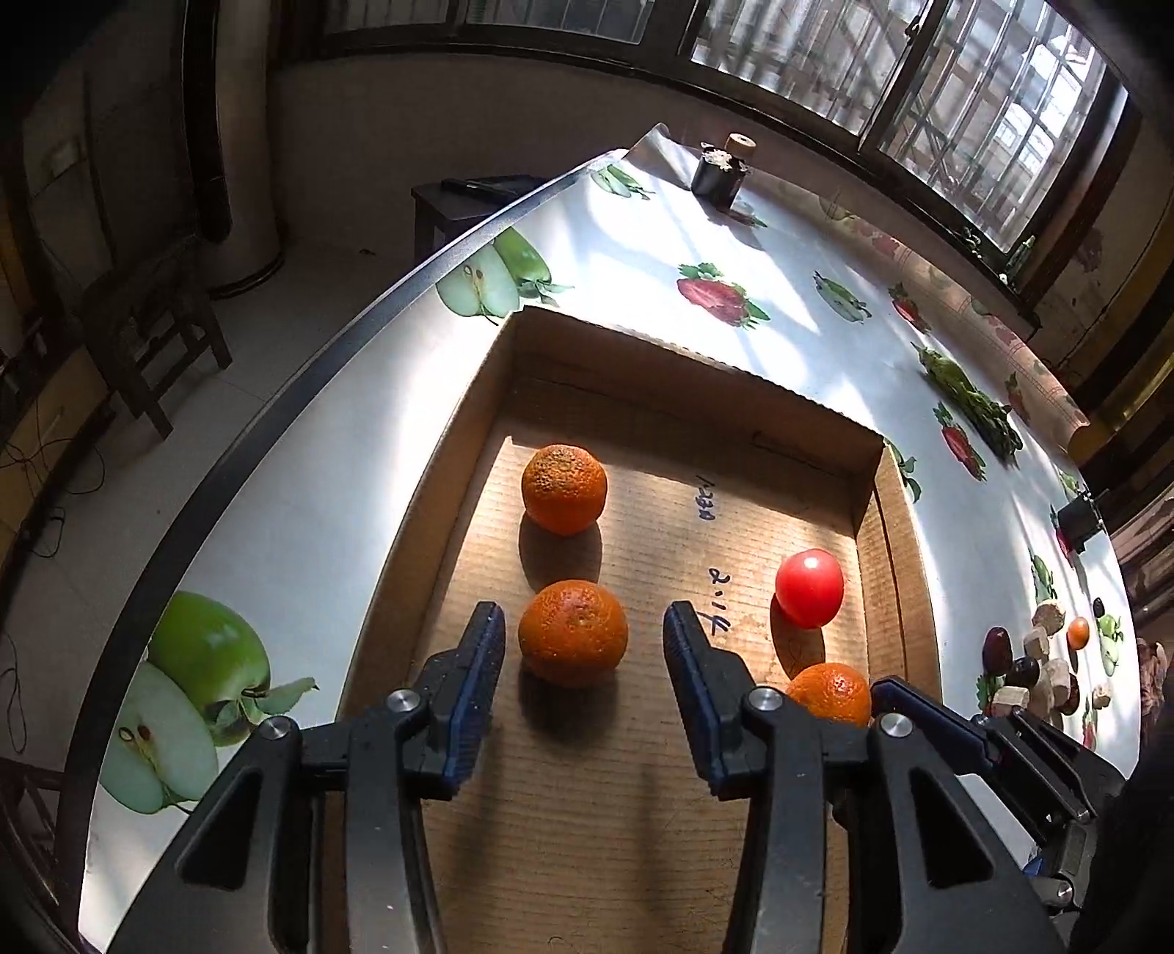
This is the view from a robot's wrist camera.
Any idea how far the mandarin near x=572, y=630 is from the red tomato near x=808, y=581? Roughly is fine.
0.09m
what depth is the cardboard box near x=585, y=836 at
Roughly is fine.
0.11m
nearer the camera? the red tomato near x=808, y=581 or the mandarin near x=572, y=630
the mandarin
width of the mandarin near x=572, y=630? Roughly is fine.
0.03m
